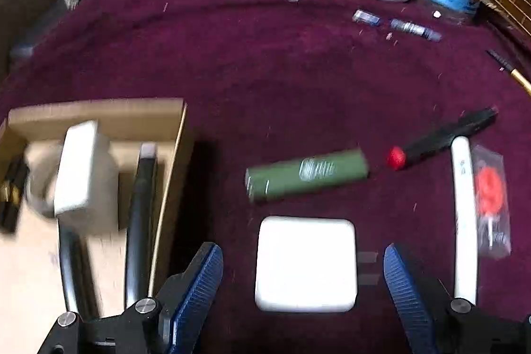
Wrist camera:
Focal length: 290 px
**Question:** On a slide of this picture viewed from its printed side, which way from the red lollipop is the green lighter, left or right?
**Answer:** Left

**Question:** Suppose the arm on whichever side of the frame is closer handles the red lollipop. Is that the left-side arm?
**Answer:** No

